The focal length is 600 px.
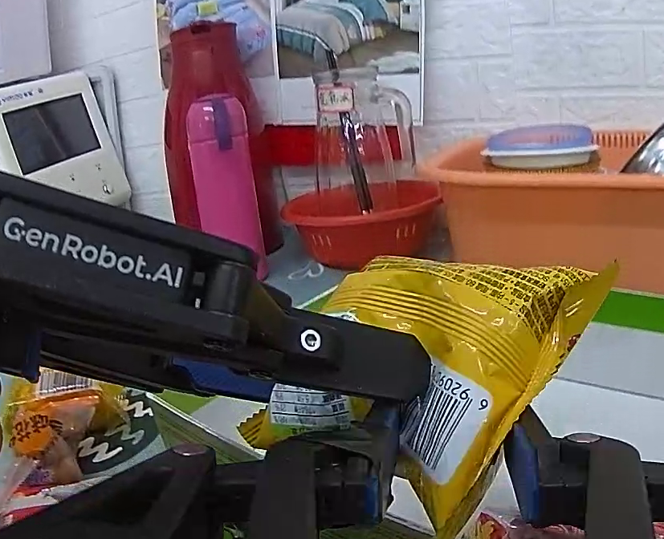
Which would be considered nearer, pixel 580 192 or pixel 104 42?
pixel 580 192

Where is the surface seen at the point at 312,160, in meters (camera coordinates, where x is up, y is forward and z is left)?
(0.135, 0.741, 0.026)

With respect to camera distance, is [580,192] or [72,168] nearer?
[580,192]

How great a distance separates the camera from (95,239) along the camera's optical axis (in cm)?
9.3

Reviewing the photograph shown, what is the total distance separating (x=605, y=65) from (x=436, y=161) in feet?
0.83

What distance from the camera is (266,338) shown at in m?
0.12

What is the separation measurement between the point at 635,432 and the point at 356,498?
25.7 cm

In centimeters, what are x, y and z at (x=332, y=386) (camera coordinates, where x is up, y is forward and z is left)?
(-2.4, 12.1, 0.0)

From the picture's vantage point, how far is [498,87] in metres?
0.64

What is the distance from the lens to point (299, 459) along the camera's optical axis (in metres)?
0.09

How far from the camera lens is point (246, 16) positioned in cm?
72.1

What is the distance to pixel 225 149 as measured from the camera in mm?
577

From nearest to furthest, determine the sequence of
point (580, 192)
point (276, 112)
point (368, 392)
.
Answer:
point (368, 392), point (580, 192), point (276, 112)

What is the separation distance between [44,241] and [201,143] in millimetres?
511

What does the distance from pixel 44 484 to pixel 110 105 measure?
2.358 ft

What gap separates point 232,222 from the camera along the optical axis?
604 mm

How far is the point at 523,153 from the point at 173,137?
0.42 metres

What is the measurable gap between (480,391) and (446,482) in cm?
2.1

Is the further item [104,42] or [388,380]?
[104,42]

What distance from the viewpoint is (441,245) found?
25.59 inches

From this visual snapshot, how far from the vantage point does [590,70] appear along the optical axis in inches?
23.18

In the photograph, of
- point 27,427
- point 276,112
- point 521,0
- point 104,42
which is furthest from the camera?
point 104,42

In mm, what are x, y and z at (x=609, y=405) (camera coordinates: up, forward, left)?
(-81, 317, -160)
